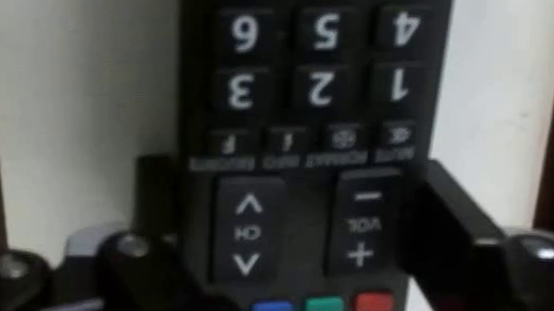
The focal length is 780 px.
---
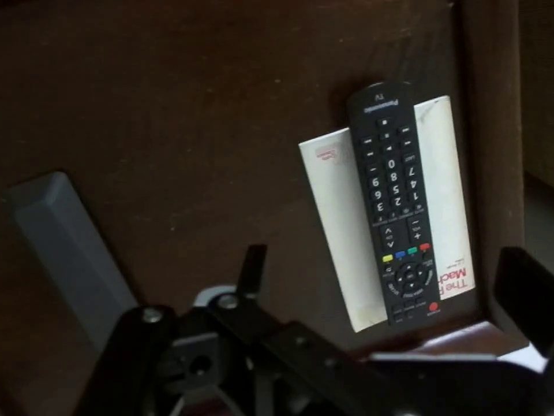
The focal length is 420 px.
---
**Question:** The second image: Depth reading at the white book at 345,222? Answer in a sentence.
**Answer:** The depth at the white book at 345,222 is 354 millimeters.

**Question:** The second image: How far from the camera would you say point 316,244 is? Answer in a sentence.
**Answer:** The distance between the lens and point 316,244 is 366 millimeters.

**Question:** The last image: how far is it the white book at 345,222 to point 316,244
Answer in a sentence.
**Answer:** The 3D distance between the white book at 345,222 and point 316,244 comes to 32 millimeters.

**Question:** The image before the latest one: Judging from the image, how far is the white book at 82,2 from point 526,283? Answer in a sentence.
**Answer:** Taking depth into account, the white book at 82,2 and point 526,283 are 90 millimeters apart.

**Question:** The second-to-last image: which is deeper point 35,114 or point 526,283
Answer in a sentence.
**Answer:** Given point 35,114 and point 526,283, the farther one from the lens is point 35,114.

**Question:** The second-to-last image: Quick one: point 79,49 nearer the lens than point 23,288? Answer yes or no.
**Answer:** no

